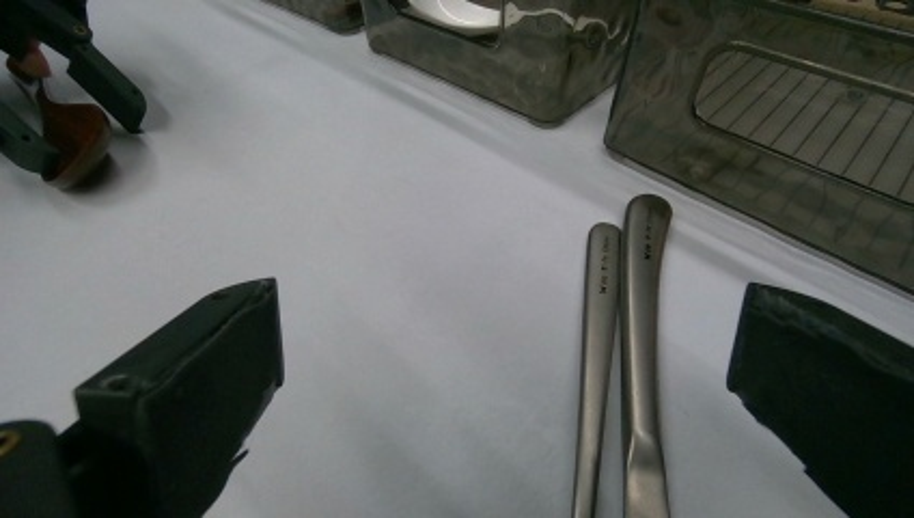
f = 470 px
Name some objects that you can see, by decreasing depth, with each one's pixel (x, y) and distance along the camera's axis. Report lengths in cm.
- transparent gray plastic bin: [794, 117]; 23.3 cm
- transparent gray plastic bin: [542, 61]; 21.5 cm
- silver metal utensil handle: [647, 219]; 18.4 cm
- silver metal utensil handle: [604, 240]; 18.1 cm

